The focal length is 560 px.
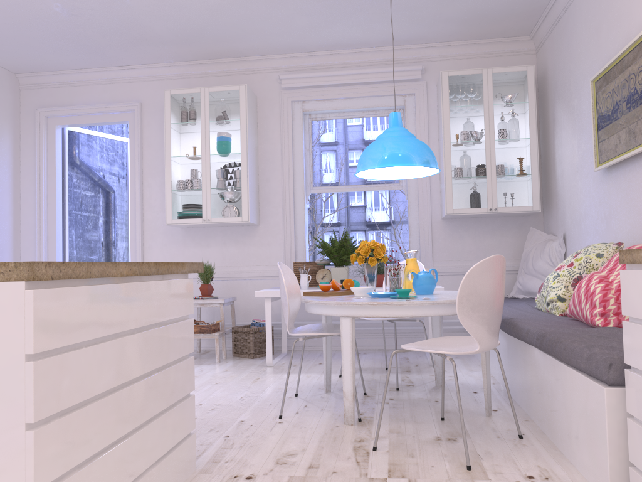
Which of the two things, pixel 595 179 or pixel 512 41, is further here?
pixel 512 41

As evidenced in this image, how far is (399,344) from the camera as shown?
5.34m

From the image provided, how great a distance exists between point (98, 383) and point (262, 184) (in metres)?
4.17

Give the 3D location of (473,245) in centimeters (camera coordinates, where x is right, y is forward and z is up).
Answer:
(145, 532, -4)

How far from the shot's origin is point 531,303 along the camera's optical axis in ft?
14.1

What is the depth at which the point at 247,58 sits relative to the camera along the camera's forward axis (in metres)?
5.60

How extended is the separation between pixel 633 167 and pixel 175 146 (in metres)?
3.85

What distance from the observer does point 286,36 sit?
5120mm

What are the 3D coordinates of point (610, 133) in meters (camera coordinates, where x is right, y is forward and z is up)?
(1.79, 3.45, 0.67)

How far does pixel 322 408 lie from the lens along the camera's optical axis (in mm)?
3170

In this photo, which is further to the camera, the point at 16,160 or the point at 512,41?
the point at 16,160

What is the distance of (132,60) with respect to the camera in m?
5.62

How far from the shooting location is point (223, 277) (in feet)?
18.4

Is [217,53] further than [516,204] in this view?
Yes

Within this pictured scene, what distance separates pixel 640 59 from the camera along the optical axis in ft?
9.88

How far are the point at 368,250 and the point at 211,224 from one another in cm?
229

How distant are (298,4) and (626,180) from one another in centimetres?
279

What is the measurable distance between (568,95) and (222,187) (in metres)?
3.08

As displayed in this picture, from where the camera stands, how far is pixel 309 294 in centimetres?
344

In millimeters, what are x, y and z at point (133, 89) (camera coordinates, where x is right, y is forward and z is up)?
(-1957, 5814, 1583)

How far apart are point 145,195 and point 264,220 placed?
1.28 m

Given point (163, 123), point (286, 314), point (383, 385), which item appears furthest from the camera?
point (163, 123)

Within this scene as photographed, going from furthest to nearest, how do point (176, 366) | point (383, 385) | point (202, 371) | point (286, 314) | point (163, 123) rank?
1. point (163, 123)
2. point (202, 371)
3. point (383, 385)
4. point (286, 314)
5. point (176, 366)
